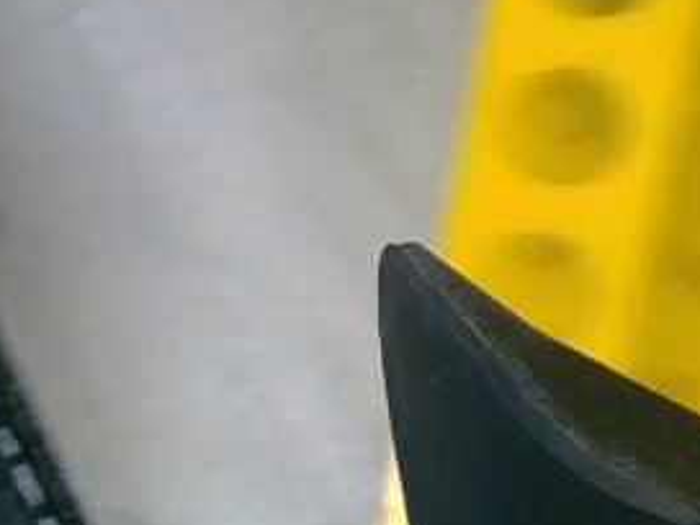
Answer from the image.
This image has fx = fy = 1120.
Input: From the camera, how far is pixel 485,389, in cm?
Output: Pixel 485,389 sits about 10.0cm away.
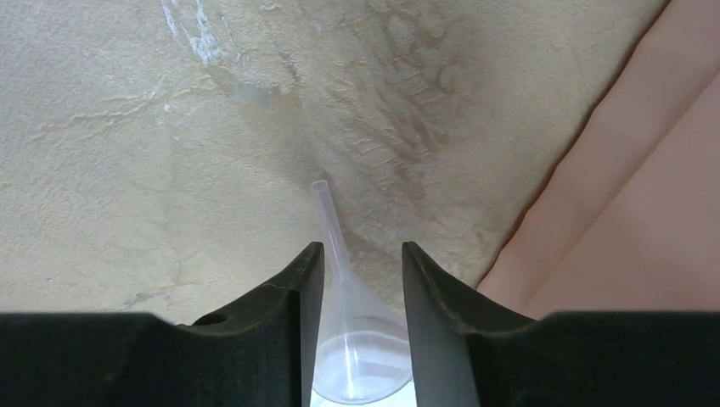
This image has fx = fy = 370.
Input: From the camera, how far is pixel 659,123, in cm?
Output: Pixel 659,123 sits about 12.8cm away.
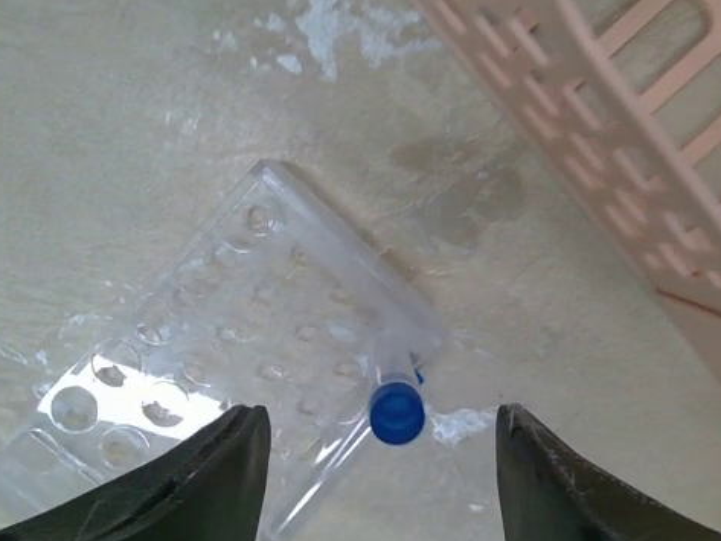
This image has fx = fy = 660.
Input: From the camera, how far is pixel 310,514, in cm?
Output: Pixel 310,514 sits about 24.0cm away.
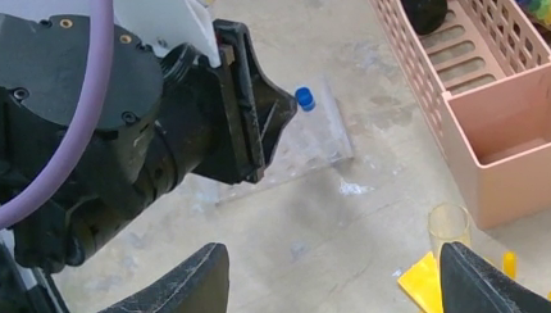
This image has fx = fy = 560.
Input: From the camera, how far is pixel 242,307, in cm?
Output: Pixel 242,307 sits about 43.8cm away.
